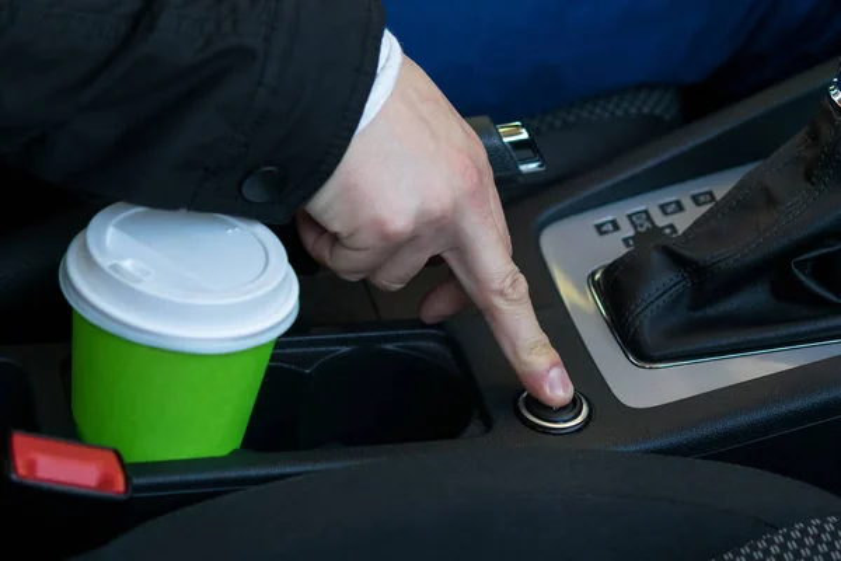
Operator: Does the green paper coffee cup fit in 20 centimeters of space side to side? (Y/N)
Robot: Y
Operator: Next: overall length of the white plastic lid. (Unit: cm) Roughly is fine.
Robot: 9
